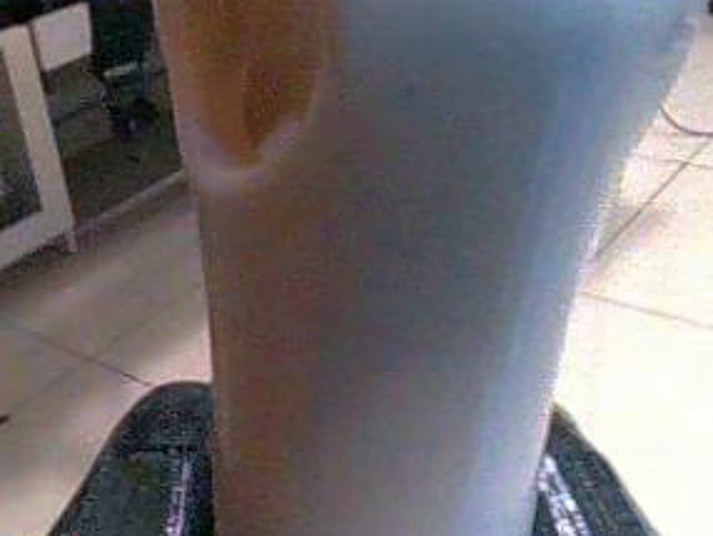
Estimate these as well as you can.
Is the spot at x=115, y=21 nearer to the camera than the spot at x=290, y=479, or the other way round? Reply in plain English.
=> The spot at x=290, y=479.
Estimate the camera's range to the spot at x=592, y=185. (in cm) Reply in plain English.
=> It's roughly 5.9cm from the lens.
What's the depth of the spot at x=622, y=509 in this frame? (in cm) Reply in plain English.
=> Roughly 6.9cm.
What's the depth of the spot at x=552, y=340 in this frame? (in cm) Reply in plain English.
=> Its depth is about 5.8cm.
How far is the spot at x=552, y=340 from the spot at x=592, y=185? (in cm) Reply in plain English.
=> They're about 0.9cm apart.
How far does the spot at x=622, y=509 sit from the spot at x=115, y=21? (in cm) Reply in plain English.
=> roughly 75.6cm
